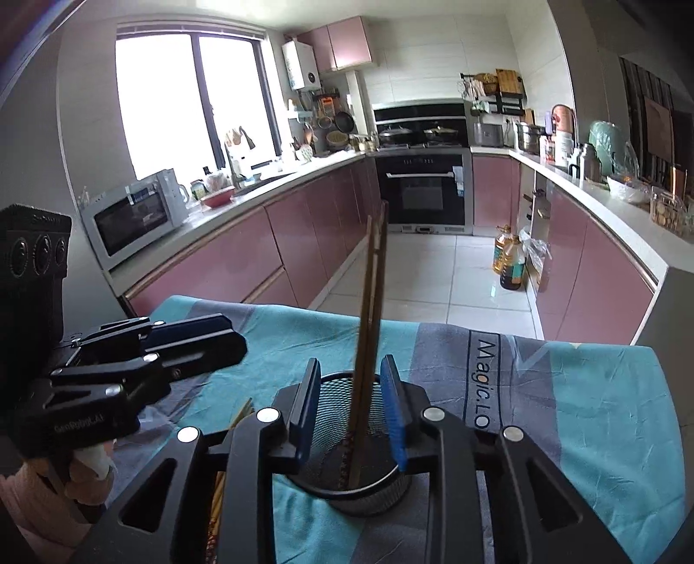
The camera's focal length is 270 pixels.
### What is the Euclidean distance between the spot at pixel (275, 434) and the spot at pixel (208, 247) in centimetres?
91 centimeters.

### Between the spot at pixel (357, 417) and the spot at pixel (170, 124), what's closest to the camera?
The spot at pixel (357, 417).

### From the spot at pixel (264, 179), how far is the spot at pixel (342, 353) in centimetres?
167 centimeters.

### Is the spot at pixel (284, 421) less than 5.5 centimeters away from where the picture was taken? (Y/N)
N.

### distance the spot at pixel (284, 421) and the spot at pixel (357, 417)
(in centimetres)
9 centimeters.

### Range to the spot at pixel (275, 434) in centimetres?
7 centimeters.

